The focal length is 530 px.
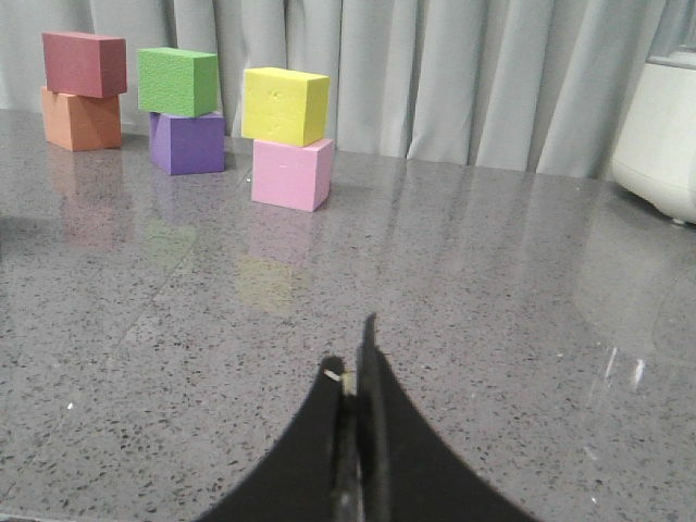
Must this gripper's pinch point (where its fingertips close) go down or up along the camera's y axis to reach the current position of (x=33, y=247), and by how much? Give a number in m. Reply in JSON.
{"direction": "up", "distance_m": 0.033}

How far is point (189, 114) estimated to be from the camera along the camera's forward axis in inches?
21.64

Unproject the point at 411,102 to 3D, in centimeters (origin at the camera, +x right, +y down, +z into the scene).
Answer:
(9.4, -20.3, 74.9)

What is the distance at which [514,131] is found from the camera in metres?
0.75

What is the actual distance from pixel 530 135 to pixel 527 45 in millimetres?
120

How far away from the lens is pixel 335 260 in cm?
41.2

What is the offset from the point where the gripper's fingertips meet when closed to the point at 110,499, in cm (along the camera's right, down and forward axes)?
(-8.8, 5.9, 8.0)

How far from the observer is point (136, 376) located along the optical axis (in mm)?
260

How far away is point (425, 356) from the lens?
0.30 metres

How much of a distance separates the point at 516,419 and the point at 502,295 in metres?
0.14

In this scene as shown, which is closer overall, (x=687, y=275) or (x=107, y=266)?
(x=107, y=266)

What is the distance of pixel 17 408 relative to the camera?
233 mm

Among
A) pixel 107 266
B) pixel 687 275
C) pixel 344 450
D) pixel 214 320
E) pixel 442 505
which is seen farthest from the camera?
pixel 687 275

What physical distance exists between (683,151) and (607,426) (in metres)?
0.42

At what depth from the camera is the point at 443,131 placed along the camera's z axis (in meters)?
0.75

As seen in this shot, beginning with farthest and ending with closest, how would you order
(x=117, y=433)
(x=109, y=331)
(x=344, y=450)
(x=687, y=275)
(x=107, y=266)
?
(x=687, y=275)
(x=107, y=266)
(x=109, y=331)
(x=117, y=433)
(x=344, y=450)

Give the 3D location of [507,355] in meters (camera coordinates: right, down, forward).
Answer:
(0.095, 0.062, 0.315)

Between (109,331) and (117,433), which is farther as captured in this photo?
(109,331)

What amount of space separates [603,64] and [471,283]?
472mm

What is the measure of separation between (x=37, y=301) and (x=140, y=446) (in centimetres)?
14.0

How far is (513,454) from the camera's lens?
0.789 ft

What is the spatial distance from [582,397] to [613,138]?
1.902 feet

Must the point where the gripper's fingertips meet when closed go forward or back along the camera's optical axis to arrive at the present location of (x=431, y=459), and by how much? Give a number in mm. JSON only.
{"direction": "back", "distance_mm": 42}

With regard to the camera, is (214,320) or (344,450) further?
(214,320)

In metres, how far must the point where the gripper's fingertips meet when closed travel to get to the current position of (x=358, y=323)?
0.21

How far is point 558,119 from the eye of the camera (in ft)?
2.42

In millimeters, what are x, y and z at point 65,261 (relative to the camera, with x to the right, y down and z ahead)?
(-186, 9, 361)
